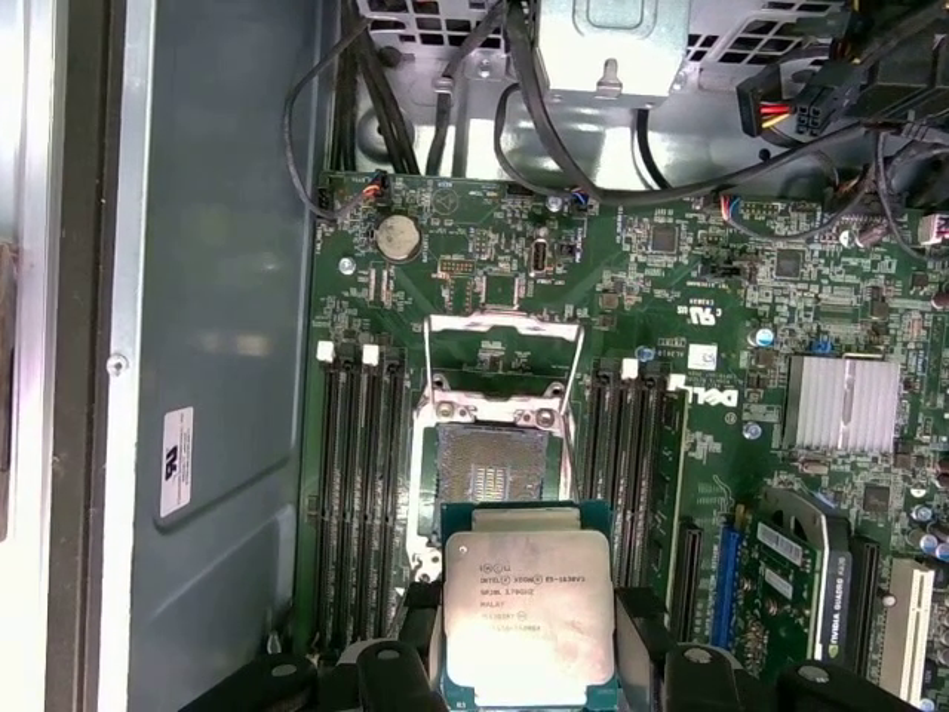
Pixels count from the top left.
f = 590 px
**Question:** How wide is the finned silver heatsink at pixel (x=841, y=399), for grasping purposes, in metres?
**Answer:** about 0.046 metres

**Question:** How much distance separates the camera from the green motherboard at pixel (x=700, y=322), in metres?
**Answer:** about 0.272 metres

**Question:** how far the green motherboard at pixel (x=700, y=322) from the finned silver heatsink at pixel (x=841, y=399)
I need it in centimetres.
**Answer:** about 7.0 centimetres

